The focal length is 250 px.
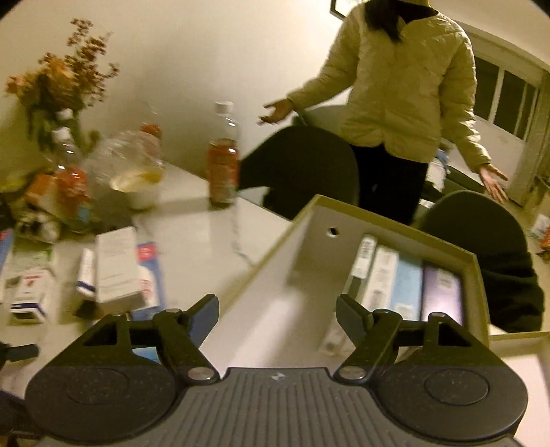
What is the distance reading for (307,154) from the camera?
76.9 cm

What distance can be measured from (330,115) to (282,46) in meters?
0.464

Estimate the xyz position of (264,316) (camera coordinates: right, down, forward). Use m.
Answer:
(-0.016, 0.097, 0.305)

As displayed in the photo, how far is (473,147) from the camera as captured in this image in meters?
0.566

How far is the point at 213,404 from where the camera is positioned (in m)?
0.046

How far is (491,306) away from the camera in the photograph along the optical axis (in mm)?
470

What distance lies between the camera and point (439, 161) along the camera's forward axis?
2.305m

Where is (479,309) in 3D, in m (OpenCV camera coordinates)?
(0.215, 0.077, 0.204)

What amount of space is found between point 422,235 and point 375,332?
27.0cm

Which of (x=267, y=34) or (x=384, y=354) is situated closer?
(x=384, y=354)

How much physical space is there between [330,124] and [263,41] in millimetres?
506

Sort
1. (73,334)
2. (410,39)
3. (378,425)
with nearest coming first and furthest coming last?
1. (378,425)
2. (73,334)
3. (410,39)

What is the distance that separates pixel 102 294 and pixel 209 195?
29.6 centimetres

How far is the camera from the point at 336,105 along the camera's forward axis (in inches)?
56.14

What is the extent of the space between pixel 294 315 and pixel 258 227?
0.636 ft

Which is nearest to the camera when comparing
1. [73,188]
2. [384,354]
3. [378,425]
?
[378,425]

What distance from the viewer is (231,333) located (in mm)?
222

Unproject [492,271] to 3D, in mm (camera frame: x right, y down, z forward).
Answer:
(596, 94, 525)

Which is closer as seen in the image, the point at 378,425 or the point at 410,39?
the point at 378,425

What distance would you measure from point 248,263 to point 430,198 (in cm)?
152.7

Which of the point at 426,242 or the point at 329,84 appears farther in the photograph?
the point at 329,84

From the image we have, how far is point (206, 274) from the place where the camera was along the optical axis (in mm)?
358

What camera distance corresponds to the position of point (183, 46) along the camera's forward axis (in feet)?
1.898
